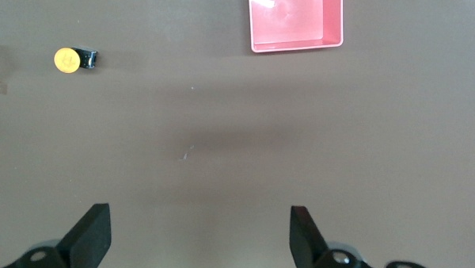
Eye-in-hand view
### From fingertips to the yellow button, what's the distance, in m?
0.405 m

